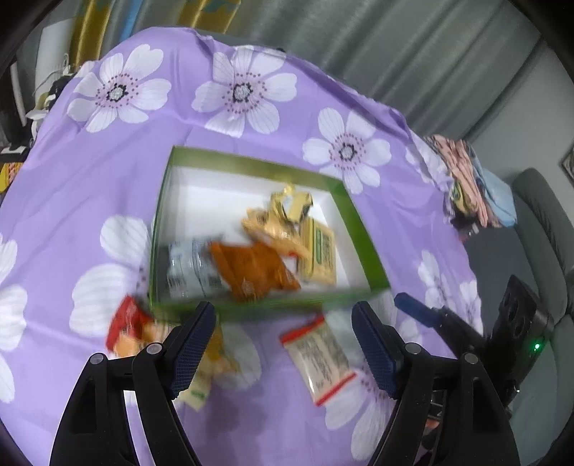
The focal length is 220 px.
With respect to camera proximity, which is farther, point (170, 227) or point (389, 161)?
point (389, 161)

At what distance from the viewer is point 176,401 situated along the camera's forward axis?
0.486 feet

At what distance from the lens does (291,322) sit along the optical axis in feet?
0.82

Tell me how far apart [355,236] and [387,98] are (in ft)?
3.09

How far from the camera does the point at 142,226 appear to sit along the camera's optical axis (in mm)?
223

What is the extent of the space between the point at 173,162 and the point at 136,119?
0.21 m

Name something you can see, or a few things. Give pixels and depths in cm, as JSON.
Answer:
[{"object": "orange packet", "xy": [251, 269], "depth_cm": 21.4}, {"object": "red-yellow packet", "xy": [129, 330], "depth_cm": 14.7}, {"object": "green box", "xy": [362, 229], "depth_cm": 30.5}, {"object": "white-blue packet", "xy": [190, 265], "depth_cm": 18.7}, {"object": "beige red-edged packet", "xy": [319, 358], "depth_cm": 22.3}, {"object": "cloth-covered table", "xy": [108, 179], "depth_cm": 22.3}]

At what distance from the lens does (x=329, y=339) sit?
0.808 feet

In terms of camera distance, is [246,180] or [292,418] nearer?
[292,418]

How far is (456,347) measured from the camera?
14.8 cm

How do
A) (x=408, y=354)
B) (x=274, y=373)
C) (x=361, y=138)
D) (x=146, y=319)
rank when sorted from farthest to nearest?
(x=361, y=138)
(x=274, y=373)
(x=146, y=319)
(x=408, y=354)

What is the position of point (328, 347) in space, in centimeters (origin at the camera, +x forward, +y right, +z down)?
(23.7, 5.1, 12.1)

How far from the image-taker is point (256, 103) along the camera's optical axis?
15.89 inches

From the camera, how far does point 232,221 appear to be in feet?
0.96

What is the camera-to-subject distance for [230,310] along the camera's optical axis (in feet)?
0.55

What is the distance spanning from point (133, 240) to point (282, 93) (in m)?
0.41

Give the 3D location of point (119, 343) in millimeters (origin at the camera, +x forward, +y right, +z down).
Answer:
(140, -147, 87)

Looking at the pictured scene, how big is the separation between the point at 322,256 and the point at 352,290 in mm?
73
